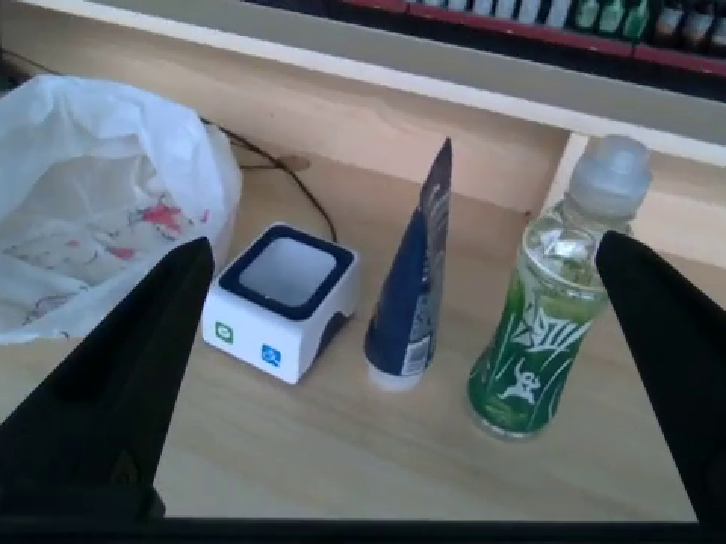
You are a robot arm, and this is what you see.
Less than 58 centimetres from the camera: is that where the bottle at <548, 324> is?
Yes.
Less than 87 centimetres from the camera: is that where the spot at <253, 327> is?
Yes.
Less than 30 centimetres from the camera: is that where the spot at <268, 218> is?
No.
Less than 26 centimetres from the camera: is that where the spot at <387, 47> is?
No.
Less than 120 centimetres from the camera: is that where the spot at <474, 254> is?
Yes.
